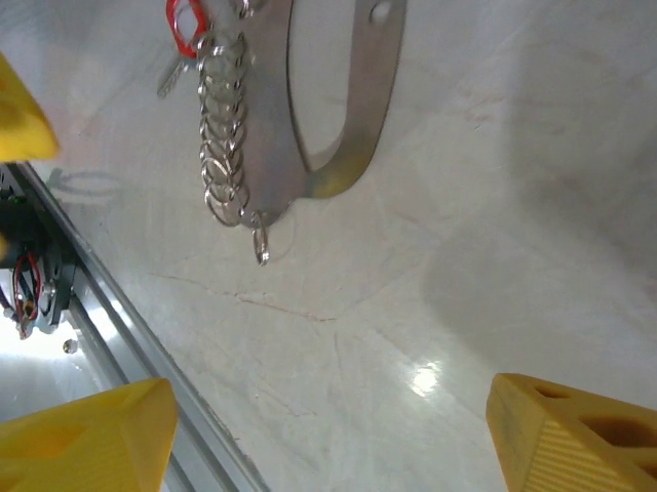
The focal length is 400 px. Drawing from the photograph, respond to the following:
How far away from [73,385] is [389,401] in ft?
0.95

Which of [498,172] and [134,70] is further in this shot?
[134,70]

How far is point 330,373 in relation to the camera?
0.487 ft

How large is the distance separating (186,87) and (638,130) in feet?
0.63

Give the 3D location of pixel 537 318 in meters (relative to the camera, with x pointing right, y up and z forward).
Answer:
(0.055, -0.018, 0.104)

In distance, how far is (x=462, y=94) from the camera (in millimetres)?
115

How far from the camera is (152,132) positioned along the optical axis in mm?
230

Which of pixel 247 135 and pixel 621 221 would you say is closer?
pixel 621 221

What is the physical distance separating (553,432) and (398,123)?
0.10 meters

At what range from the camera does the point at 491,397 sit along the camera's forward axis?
9.2cm

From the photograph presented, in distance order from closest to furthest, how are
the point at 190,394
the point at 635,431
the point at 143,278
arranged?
the point at 635,431, the point at 190,394, the point at 143,278

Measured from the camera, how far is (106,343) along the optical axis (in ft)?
0.92

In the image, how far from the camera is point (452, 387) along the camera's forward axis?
0.389ft

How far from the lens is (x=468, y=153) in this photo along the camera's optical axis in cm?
11.4

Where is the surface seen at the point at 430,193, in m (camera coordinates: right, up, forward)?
(0.032, 0.016, 0.122)

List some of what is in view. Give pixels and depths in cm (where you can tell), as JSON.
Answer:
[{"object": "red-headed key", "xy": [186, 25], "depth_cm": 20.1}, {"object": "keyring", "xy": [354, 97]}]

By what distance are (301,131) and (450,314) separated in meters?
0.09

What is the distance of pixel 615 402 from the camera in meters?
0.07
